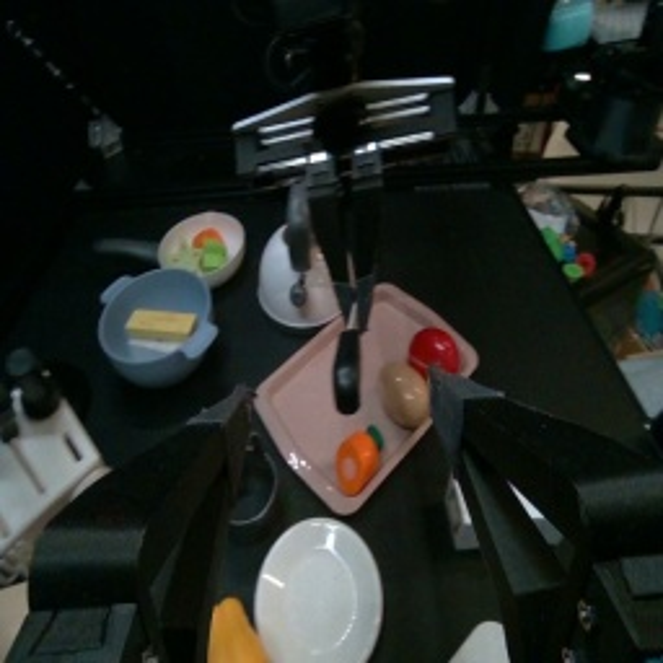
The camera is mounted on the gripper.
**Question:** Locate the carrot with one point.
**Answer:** (361, 462)

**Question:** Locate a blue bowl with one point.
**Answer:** (156, 325)

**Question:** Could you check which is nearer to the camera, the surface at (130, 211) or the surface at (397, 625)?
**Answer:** surface at (397, 625)

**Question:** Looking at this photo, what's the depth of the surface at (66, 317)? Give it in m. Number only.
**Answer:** 0.497

